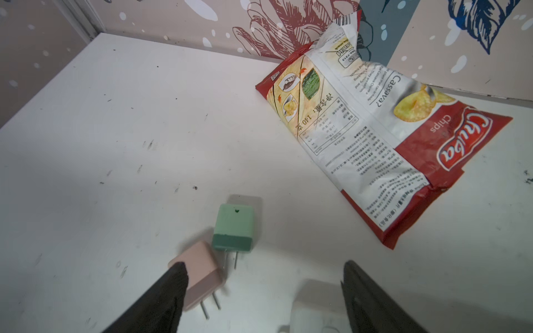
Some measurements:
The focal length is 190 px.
[INFO] left-right and up-down from the gripper axis to the chips bag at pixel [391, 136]: right: 15 centimeters, then up: 2 centimeters
[INFO] gripper tip distance to the green plug: 11 centimeters
[INFO] axial distance tip to the chips bag: 14 centimeters
